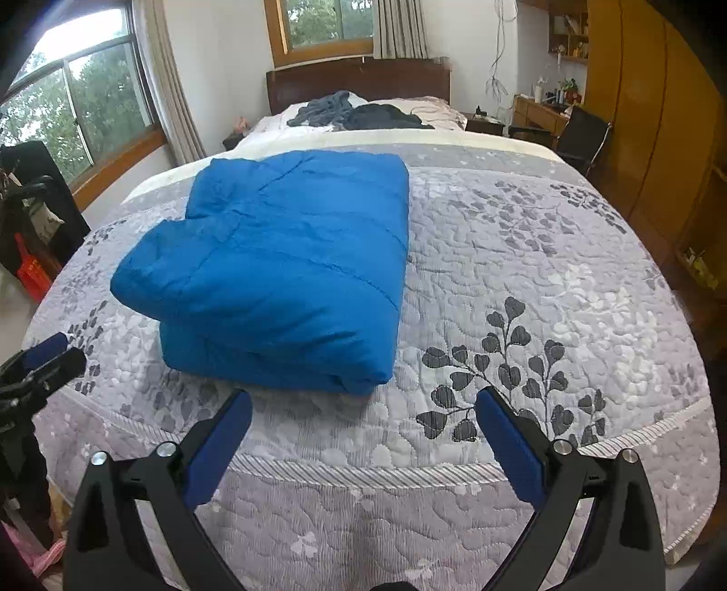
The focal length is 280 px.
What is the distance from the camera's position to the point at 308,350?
16.7 cm

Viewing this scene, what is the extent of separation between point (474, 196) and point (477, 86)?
2.731 meters

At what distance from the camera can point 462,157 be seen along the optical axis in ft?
1.653

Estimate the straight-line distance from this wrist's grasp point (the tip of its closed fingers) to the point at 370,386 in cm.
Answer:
7.3

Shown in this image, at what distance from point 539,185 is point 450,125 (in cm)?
174.0

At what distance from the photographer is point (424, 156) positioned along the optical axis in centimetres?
50.8

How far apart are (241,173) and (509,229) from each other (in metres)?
0.346

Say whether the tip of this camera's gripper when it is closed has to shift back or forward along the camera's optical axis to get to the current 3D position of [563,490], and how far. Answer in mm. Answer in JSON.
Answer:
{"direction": "back", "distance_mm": 83}

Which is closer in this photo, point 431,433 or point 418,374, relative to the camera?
point 431,433

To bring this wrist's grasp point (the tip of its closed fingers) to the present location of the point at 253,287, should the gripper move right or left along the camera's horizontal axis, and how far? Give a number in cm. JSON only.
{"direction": "left", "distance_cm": 6.9}

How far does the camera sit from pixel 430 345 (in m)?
0.243

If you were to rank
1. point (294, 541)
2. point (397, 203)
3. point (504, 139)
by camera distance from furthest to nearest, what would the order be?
point (504, 139), point (397, 203), point (294, 541)

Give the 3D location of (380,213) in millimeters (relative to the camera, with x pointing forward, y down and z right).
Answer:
(238, -86, 14)

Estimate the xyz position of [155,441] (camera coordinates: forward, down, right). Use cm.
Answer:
(19.7, 13.0, -20.7)

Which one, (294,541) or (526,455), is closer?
(526,455)

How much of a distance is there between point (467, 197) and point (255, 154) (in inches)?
23.00

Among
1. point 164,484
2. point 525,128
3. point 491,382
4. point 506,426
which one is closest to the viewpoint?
point 164,484

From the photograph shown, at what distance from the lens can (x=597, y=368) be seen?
206 millimetres

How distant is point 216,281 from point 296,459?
0.477 feet

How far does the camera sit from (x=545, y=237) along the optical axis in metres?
0.329

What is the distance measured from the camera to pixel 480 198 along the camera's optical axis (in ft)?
1.295

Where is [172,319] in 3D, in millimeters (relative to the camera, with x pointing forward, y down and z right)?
(159, 6, -131)

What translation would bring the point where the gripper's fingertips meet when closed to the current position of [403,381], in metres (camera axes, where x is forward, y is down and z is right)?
(0.098, 0.022, 0.031)

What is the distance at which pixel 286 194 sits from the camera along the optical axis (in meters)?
0.238

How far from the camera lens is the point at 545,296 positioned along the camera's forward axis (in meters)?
0.267

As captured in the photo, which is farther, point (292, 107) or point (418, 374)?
point (292, 107)

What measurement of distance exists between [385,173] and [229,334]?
245mm
